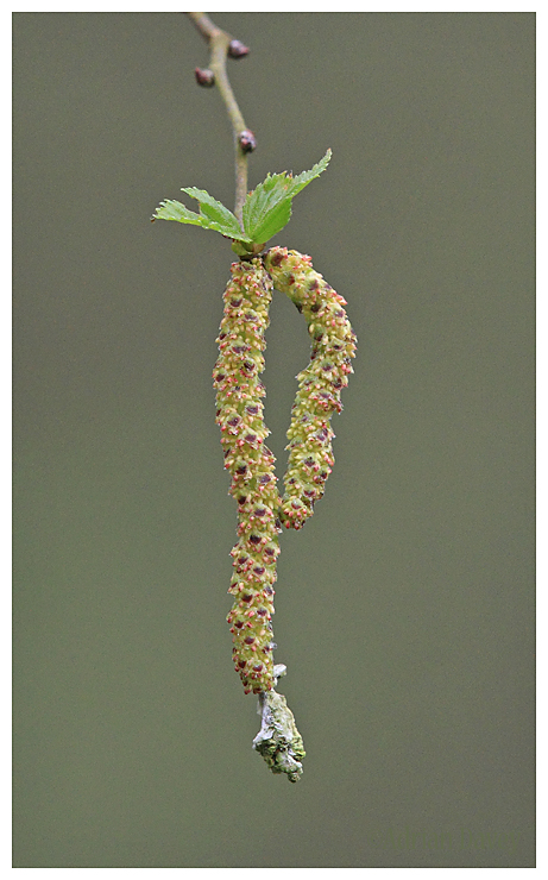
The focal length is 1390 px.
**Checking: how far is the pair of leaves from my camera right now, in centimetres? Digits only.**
17.9

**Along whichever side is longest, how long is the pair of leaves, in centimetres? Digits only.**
2.3

